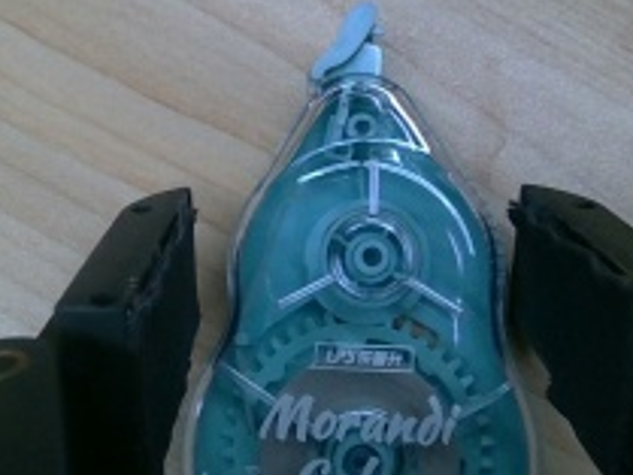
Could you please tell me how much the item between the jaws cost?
I'm sorry, but I can't tell its price from the photo.

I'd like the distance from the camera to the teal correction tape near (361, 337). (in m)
0.083 m

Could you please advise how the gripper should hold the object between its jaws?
Gently, by its two sides.

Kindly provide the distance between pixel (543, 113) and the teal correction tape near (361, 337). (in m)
0.057 m

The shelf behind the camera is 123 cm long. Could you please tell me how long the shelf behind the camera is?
The shelf behind the camera is 123 cm long.

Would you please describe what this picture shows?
A teal correction tape dispenser with a clear casing lies on a light wood-grain surface between two black gripper jaws.

